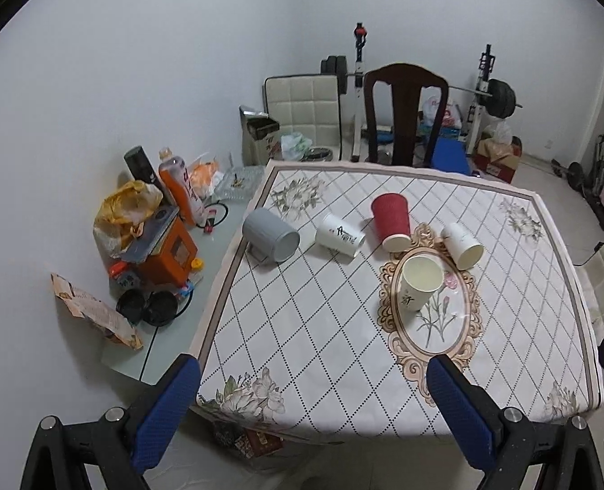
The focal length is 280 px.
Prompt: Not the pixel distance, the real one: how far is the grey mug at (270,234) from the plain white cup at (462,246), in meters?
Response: I get 0.389 meters.

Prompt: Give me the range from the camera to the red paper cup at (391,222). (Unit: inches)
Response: Its depth is about 21.5 inches.

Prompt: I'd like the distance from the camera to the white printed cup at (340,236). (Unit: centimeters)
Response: Depth: 54.6 centimeters.

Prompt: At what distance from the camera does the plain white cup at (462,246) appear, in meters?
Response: I'd estimate 0.489 meters.

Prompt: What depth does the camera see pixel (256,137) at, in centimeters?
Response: 115.3 centimeters or so.

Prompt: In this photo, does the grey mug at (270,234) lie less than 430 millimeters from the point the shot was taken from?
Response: No.

